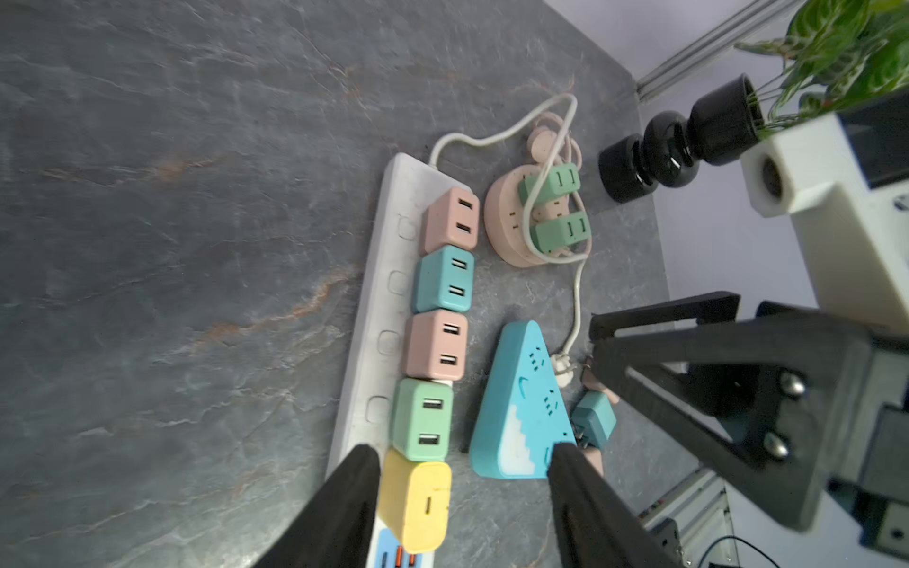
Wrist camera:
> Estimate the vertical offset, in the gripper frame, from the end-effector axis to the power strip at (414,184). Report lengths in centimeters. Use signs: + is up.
+3.6
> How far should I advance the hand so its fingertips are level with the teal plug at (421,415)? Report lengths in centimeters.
6.9
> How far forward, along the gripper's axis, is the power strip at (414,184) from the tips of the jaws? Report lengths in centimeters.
20.1
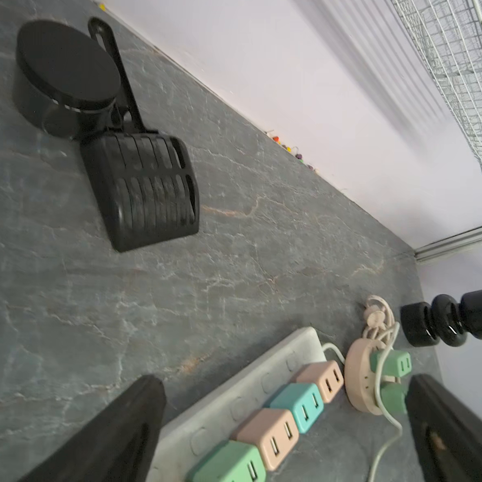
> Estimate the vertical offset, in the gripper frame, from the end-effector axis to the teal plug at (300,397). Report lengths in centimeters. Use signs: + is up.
-15.4
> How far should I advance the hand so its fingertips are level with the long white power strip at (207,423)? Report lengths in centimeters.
7.9
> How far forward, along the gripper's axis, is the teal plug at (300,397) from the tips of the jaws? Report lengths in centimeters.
10.1
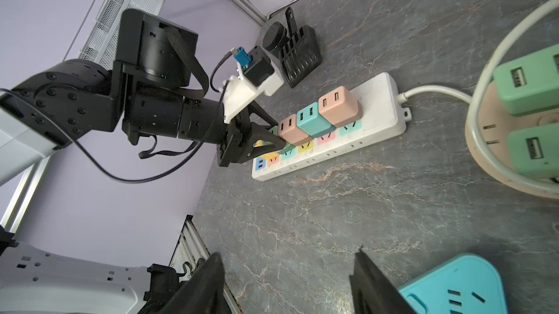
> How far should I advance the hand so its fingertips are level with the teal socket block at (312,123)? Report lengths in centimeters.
21.1
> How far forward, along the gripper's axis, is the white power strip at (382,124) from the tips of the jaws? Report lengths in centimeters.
17.8
